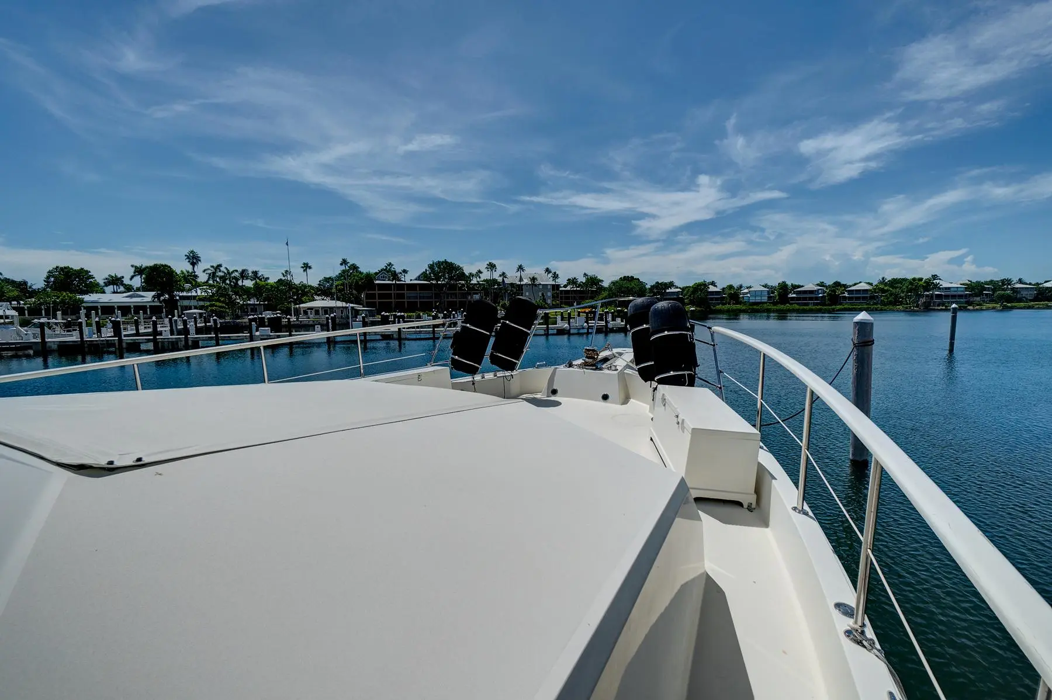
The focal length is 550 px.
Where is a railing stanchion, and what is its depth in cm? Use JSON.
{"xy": [866, 548], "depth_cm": 194.9}
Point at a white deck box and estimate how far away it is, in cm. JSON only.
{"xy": [706, 443], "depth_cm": 315.9}
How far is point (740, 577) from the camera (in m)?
2.755
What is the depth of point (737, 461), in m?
3.199
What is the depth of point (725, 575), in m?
2.764
